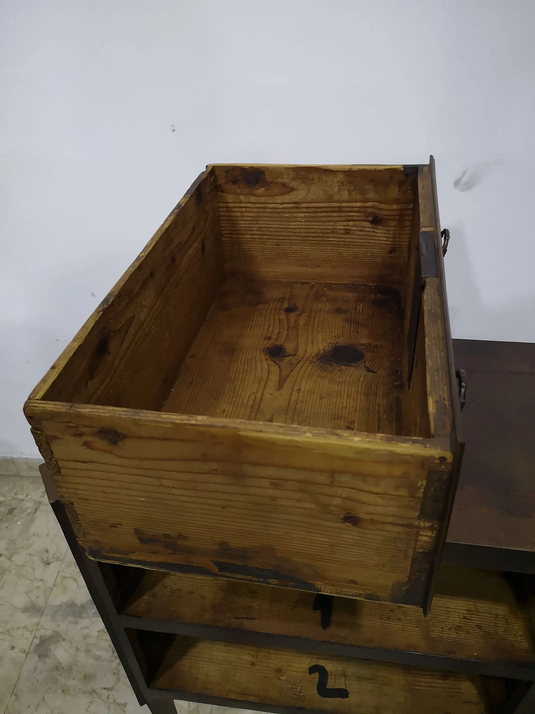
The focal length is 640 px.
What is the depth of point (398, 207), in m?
0.839
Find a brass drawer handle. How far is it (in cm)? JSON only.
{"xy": [462, 387], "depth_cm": 54.4}
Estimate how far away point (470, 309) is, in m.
1.070
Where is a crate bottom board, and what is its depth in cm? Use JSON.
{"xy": [299, 357], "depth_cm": 78.3}
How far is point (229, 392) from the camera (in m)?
0.733
